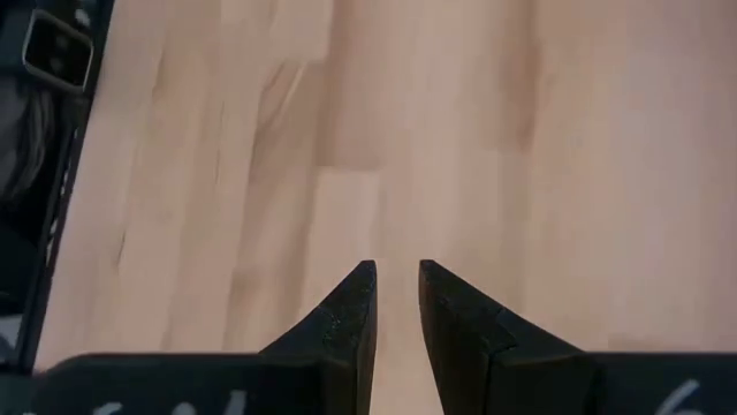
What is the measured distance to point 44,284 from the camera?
285 mm

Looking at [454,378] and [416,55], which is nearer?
[454,378]

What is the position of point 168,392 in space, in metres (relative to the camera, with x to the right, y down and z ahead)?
(-0.019, 0.018, 0.036)

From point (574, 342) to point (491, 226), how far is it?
8.0 cm

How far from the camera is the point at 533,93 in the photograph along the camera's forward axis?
0.24 meters

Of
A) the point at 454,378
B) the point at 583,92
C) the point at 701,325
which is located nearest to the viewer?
the point at 454,378

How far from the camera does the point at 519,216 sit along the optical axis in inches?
9.00

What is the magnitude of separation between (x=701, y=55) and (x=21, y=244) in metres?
0.48

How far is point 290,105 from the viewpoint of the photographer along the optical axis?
271mm

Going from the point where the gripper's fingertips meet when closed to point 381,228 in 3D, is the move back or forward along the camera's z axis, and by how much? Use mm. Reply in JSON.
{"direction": "forward", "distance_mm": 135}

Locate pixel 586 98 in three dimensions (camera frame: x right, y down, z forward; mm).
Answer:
(137, -69, 232)

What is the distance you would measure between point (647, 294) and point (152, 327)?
0.32 meters

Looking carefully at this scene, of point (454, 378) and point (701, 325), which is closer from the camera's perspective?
point (454, 378)

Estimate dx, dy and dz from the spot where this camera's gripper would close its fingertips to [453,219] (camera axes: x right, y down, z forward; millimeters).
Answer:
(43, -12, 127)

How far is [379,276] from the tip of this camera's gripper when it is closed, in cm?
13.2

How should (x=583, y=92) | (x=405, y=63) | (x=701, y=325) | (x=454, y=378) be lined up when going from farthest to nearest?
1. (x=405, y=63)
2. (x=583, y=92)
3. (x=701, y=325)
4. (x=454, y=378)

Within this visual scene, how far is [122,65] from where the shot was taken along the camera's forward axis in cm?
30.7

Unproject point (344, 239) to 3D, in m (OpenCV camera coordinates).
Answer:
(-0.015, 0.019, 0.248)

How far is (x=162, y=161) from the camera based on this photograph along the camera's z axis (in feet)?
0.93

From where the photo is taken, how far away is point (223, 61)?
0.29 m

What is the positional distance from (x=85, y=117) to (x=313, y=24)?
0.651 feet

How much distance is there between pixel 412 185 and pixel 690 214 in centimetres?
15.9

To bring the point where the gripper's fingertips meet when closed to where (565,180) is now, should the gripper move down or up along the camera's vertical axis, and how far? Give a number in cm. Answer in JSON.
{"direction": "up", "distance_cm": 3.6}

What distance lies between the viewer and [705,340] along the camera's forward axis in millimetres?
200

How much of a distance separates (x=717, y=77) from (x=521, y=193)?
0.429ft

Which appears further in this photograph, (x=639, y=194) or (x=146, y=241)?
(x=146, y=241)

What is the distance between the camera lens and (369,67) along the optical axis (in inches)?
10.40
